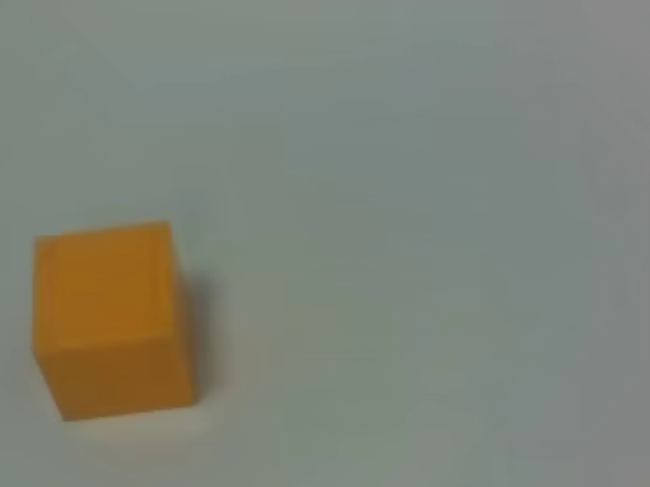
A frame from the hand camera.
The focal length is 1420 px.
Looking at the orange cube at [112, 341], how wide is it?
Looks like 0.036 metres.
